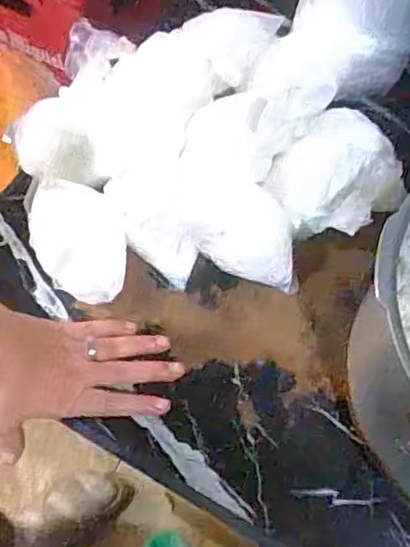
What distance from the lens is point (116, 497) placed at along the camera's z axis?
1.040 meters

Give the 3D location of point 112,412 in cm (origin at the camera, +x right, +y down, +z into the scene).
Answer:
(-7.4, 11.2, 50.5)

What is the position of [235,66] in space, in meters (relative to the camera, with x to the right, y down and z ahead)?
(0.027, -0.179, 0.550)

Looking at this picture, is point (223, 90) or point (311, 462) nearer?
point (311, 462)

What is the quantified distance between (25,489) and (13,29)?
2.439 feet

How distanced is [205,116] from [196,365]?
0.721 feet

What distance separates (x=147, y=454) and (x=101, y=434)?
0.134ft

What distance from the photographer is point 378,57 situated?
56.8 centimetres

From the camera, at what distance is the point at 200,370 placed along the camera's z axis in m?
0.526

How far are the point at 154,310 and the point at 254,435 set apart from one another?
13.7 centimetres

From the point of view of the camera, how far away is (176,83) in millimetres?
573

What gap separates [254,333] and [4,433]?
0.215m

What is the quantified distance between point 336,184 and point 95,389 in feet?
0.873

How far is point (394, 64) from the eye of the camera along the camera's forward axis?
58.9 centimetres

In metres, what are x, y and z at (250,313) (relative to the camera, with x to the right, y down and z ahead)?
(0.040, 0.036, 0.547)

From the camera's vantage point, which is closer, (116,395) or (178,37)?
(116,395)

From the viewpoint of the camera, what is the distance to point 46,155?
0.571 metres

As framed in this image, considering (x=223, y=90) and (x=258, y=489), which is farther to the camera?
(x=223, y=90)

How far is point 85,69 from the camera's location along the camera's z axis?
590mm

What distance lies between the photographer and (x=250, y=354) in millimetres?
532

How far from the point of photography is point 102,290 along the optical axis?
0.519 m
